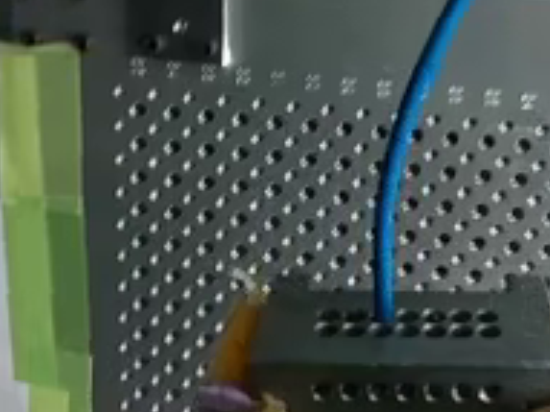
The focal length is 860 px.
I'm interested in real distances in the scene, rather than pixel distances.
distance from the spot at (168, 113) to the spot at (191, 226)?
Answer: Around 6.7 centimeters, point to point.
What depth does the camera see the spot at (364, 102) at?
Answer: Around 47.9 centimeters.
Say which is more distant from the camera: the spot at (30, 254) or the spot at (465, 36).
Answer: Looks like the spot at (30, 254).
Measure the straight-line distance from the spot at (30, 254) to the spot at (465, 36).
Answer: Around 29.3 centimeters.
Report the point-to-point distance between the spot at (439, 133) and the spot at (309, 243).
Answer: About 10.1 centimeters.
